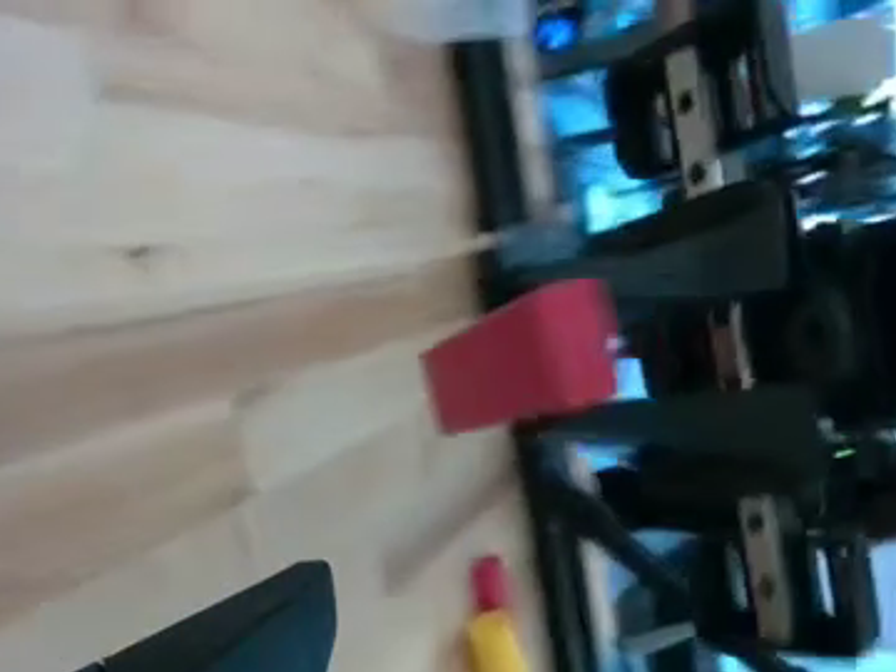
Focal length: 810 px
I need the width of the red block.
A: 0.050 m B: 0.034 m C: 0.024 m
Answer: C
